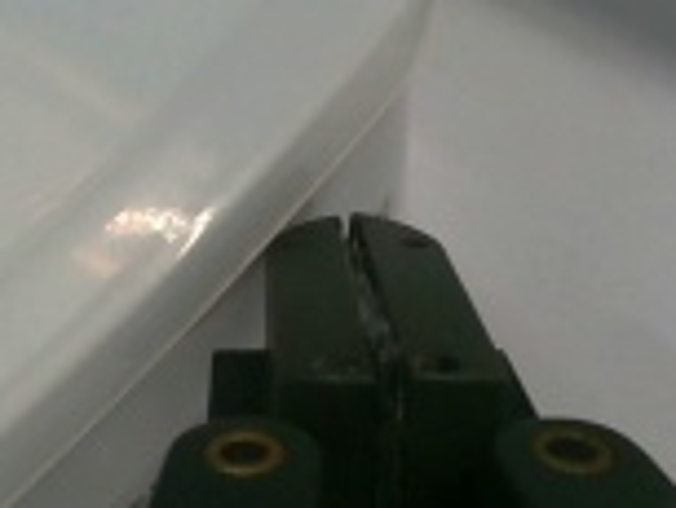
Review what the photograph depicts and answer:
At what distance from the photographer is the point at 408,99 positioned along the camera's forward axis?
6.81 inches

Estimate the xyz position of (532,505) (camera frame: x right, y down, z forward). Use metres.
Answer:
(0.013, 0.017, 0.066)

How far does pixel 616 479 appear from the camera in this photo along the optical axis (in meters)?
0.069

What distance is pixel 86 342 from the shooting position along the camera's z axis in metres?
0.085

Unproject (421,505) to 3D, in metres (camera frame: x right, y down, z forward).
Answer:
(0.007, 0.020, 0.078)

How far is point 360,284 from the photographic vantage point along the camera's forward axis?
0.095m

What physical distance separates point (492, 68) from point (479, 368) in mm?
107

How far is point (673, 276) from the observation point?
0.153 metres

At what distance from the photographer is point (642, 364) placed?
0.146 metres

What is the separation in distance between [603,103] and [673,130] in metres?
0.012

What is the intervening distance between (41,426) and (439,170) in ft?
0.318

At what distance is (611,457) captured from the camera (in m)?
0.072

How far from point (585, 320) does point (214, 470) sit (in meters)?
0.095

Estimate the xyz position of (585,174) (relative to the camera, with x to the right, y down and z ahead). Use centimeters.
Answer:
(4.1, -1.3, 16.3)

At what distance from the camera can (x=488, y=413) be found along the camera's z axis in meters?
0.078

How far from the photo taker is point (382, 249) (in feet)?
0.331
